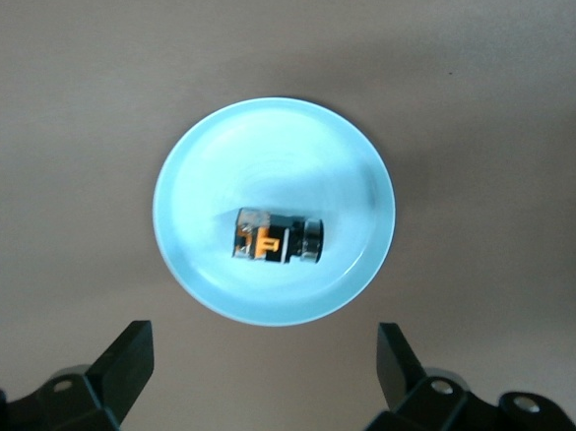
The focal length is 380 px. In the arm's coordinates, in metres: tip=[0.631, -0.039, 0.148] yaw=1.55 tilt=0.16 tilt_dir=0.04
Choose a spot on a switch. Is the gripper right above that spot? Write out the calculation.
Switch: pixel (277, 237)
Where the gripper would land: (272, 244)
Offset right in the picture ≈ 0.004 m
Offset up in the picture ≈ 0.005 m
Picture right, in the arm's axes = (cos(yaw), sin(yaw)) = (cos(1.55), sin(1.55)) = (0.021, 1.000)
Picture up, in the arm's axes = (-sin(yaw), cos(yaw)) = (-1.000, 0.021)
Move = offset right × picture right + offset up × picture up = 0.004 × (0.021, 1.000) + 0.005 × (-1.000, 0.021) = (-0.005, 0.004) m
Target = tip + move = (0.631, -0.039) + (-0.005, 0.004) = (0.626, -0.035) m
Length of the move = √((-0.005)² + 0.004²) = 0.006 m
Lined up (within 0.02 m)? 0.006 < 0.02, so yes
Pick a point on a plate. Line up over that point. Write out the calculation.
Plate: pixel (267, 147)
Where the gripper would land: (272, 244)
Offset right in the picture ≈ -0.002 m
Offset up in the picture ≈ 0.067 m
Picture right, in the arm's axes = (cos(yaw), sin(yaw)) = (cos(1.55), sin(1.55)) = (0.021, 1.000)
Picture up, in the arm's axes = (-sin(yaw), cos(yaw)) = (-1.000, 0.021)
Move = offset right × picture right + offset up × picture up = -0.002 × (0.021, 1.000) + 0.067 × (-1.000, 0.021) = (-0.067, -0.001) m
Target = tip + move = (0.631, -0.039) + (-0.067, -0.001) = (0.564, -0.040) m
Length of the move = √((-0.067)² + (-0.001)²) = 0.067 m
Lined up before moving (within 0.02 m)? 0.067 ≥ 0.02, so no
